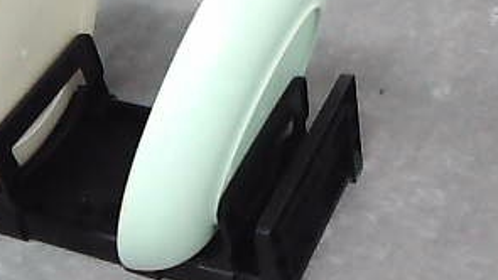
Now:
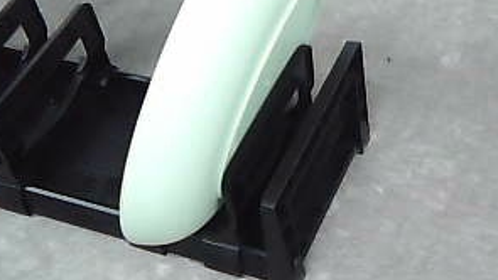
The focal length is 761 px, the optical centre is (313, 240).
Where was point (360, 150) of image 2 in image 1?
[353, 179]
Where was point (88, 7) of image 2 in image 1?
[87, 38]
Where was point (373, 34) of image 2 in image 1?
[366, 67]
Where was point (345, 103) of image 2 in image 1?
[338, 133]
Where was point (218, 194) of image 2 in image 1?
[213, 221]
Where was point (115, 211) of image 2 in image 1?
[112, 237]
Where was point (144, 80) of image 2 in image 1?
[143, 109]
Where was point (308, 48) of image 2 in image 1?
[302, 79]
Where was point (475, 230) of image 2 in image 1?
[465, 258]
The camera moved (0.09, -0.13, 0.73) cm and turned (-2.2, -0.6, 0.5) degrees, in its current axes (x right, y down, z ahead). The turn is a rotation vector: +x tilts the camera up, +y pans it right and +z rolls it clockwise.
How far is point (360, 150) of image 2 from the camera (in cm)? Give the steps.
Match in image 1: (353, 179)
Lens distortion: small
Without the rotation = (353, 179) rotated by (2.2, 0.6, -0.5) degrees = (361, 149)
Disparity in x = 361 - 360 = 1 px, too small to triangulate
Estimated depth ≈ 46.9 cm
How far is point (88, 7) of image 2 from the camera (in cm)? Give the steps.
Match in image 1: (87, 38)
Lens distortion: small
Without the rotation = (87, 38) rotated by (2.2, 0.6, -0.5) degrees = (91, 9)
Disparity in x = 91 - 88 = 3 px, too small to triangulate
Estimated depth ≈ 46.5 cm
